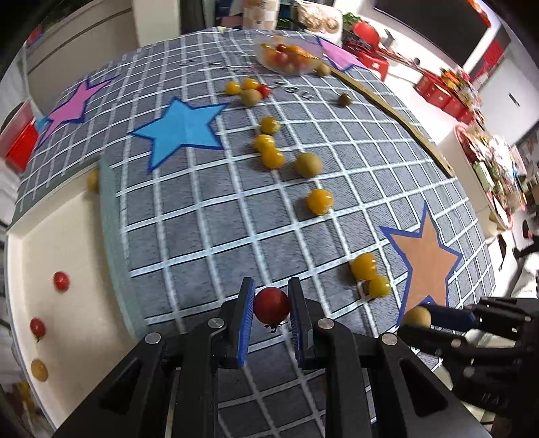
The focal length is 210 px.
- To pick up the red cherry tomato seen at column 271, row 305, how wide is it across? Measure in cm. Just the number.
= 2.2
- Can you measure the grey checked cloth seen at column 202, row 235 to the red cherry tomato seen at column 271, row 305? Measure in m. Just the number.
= 0.091
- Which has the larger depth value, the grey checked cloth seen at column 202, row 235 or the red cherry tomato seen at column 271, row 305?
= grey checked cloth
